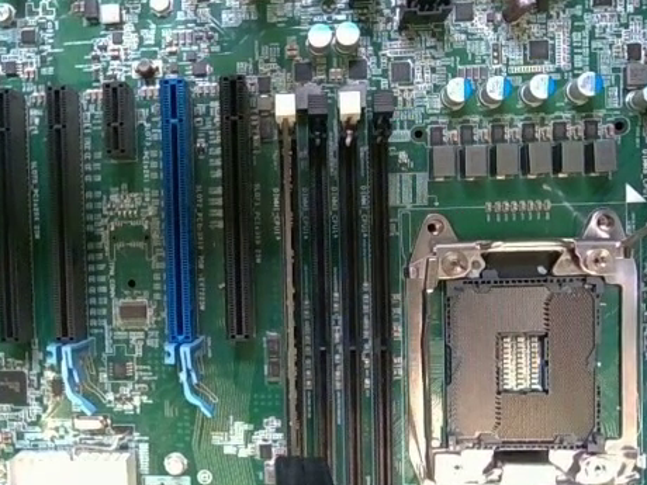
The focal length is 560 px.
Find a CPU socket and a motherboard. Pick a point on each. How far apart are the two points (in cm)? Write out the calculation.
CPU socket: pixel (519, 357), depth ≈ 18.9 cm
Motherboard: pixel (145, 273), depth ≈ 20.1 cm
Difference across the image ≈ 13.4 cm
Depth difference = 20.1 - 18.9 = 1.2 cm
Distance = √(difference across the image² + depth difference²) = √(13.4² + 1.2²) = 13.5 cm
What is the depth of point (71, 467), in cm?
19.5
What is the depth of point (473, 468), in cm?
18.9
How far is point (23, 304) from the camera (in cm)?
19.8
